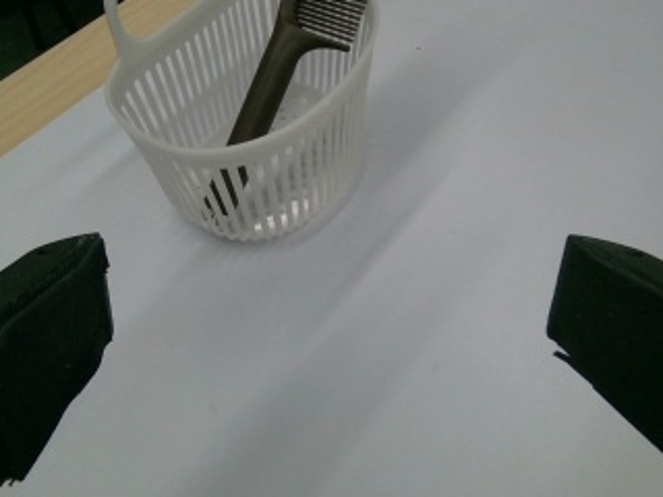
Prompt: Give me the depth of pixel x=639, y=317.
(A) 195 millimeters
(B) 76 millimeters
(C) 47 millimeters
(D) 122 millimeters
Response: (B)

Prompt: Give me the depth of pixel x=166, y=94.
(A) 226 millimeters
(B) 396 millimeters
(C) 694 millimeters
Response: (A)

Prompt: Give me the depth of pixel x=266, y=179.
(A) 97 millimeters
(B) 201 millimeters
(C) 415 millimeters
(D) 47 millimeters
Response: (B)

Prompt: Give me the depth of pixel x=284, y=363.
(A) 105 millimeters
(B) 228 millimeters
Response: (B)

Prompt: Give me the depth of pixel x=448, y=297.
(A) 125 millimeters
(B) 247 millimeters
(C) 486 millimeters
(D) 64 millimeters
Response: (B)

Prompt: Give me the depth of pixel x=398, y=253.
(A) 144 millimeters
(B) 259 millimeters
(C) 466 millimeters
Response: (B)

